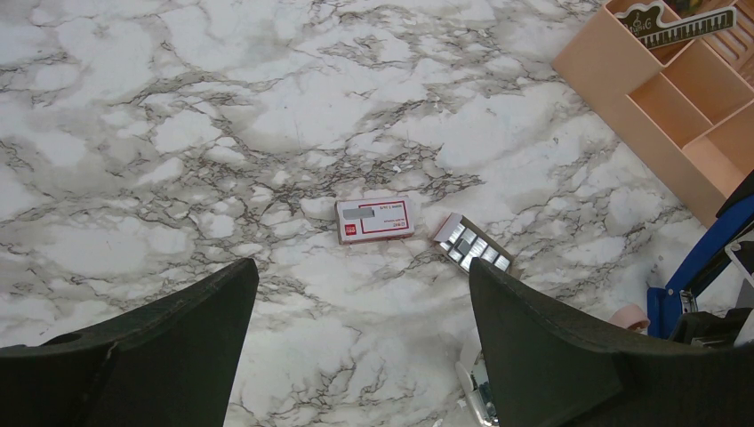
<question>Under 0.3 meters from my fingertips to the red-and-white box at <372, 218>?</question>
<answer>yes</answer>
